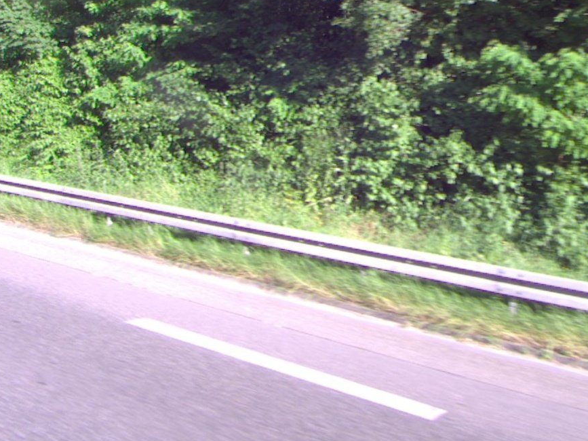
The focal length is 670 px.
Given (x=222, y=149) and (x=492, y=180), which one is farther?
(x=222, y=149)

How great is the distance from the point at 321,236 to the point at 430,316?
3.14 m

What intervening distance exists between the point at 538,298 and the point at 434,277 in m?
1.28

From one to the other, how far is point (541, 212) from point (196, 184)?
7.03m

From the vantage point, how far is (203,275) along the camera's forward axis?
9916 millimetres

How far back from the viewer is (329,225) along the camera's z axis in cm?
1184

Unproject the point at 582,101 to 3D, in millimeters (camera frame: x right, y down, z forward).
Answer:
(4529, -1794, 10200)

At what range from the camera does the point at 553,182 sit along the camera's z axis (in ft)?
36.2

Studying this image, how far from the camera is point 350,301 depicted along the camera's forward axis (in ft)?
28.6

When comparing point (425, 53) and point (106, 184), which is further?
point (106, 184)

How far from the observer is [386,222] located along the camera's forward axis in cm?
1221

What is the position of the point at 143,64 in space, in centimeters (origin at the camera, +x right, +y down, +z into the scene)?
(-347, -348, 1548)

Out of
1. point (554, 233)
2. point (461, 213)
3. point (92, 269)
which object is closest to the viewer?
point (92, 269)

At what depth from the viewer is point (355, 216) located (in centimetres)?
1256

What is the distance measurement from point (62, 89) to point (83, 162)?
7.50 feet

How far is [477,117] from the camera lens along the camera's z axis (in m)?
11.9

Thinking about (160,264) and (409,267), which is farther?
(160,264)

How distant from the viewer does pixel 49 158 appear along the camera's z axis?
643 inches

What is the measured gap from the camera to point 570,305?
735cm

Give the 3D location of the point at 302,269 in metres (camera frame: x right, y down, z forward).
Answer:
(0.13, 0.65, 9.31)

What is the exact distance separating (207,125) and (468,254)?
6.76m

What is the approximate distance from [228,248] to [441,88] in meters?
4.69

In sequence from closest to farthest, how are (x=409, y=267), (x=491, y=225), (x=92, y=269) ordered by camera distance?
(x=409, y=267), (x=92, y=269), (x=491, y=225)
